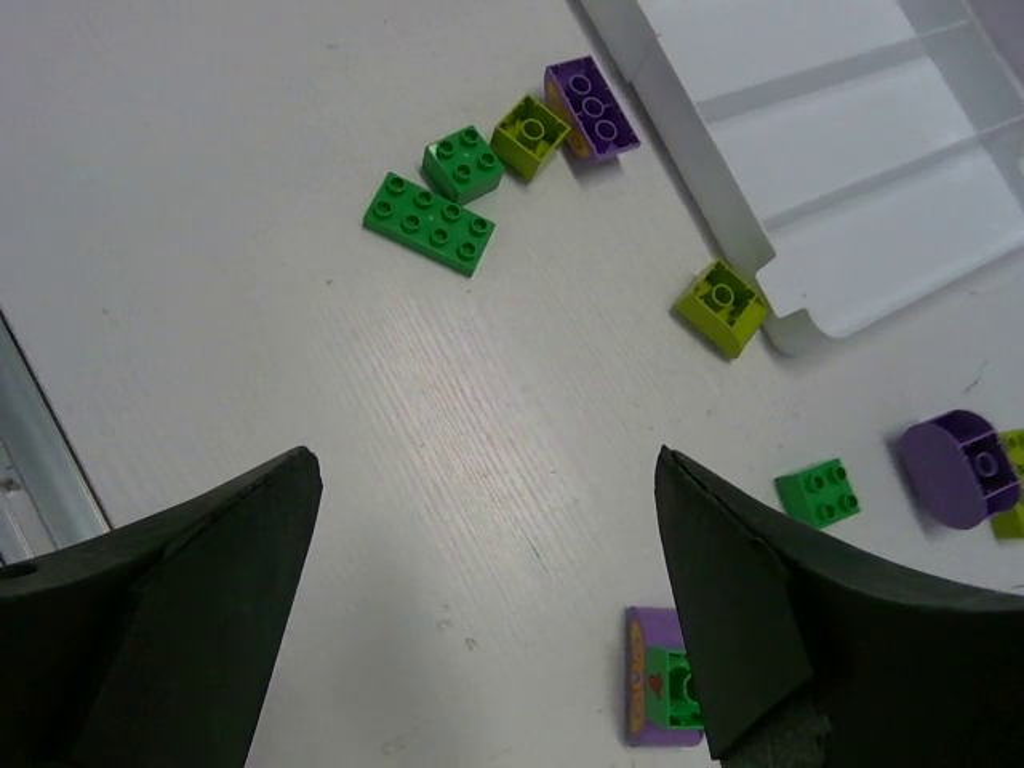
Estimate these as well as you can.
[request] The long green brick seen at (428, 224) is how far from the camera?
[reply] 0.331 metres.
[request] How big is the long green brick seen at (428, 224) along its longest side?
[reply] 0.064 metres.
